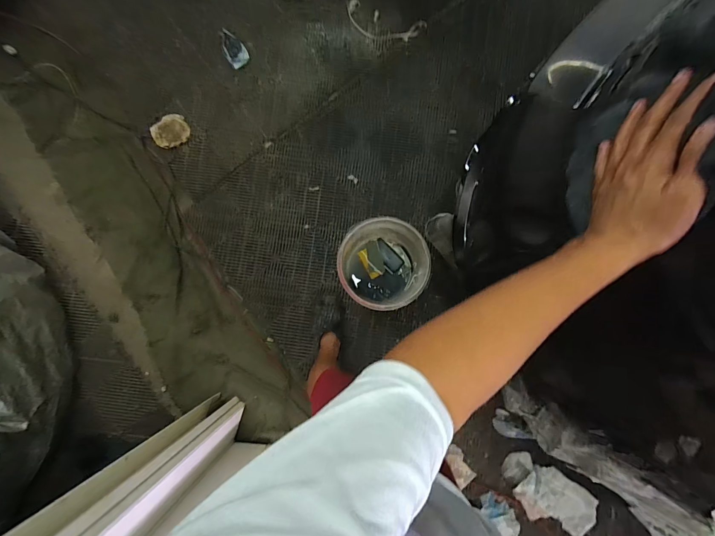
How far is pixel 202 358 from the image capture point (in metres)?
1.340

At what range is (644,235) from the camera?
12.50 inches

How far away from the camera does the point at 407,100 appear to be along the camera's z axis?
1.473 metres

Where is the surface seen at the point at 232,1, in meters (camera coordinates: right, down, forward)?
(-0.536, -1.142, 1.467)

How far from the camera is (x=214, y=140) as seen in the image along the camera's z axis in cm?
145.7

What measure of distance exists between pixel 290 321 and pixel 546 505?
47.34 inches

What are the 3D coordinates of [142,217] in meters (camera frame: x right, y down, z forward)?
(-0.915, -0.217, 1.456)

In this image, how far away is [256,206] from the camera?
1.434 metres

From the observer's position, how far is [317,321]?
1.336 meters

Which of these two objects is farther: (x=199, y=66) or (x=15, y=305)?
(x=199, y=66)

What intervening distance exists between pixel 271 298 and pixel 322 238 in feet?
1.064

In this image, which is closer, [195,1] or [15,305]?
[15,305]

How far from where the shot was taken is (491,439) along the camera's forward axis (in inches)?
53.12

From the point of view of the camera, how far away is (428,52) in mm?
1482

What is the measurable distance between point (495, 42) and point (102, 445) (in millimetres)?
2239

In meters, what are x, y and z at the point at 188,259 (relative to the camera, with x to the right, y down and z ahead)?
(-0.702, -0.036, 1.414)

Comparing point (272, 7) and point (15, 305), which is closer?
point (15, 305)

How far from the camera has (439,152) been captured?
143.4 centimetres

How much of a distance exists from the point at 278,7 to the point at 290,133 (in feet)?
1.881

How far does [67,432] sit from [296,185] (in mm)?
1263

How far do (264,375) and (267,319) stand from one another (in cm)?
23.8
